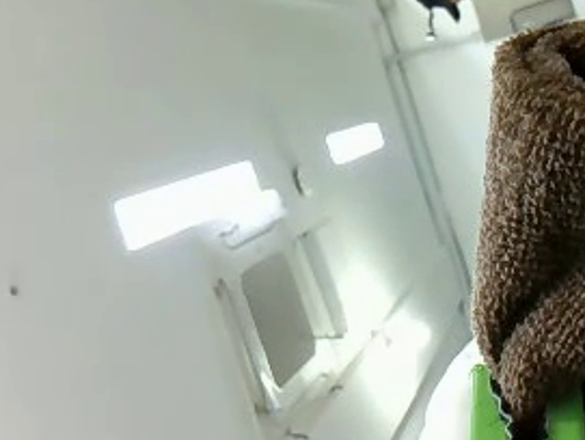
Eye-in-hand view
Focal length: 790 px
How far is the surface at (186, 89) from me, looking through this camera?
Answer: About 3.18 meters.
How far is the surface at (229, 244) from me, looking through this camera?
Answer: About 3.17 meters.
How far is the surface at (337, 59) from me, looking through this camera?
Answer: About 4.95 meters.
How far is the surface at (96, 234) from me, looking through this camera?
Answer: About 2.46 meters.
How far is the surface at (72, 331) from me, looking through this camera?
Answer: About 2.24 meters.
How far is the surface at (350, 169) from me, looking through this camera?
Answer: About 4.57 meters.
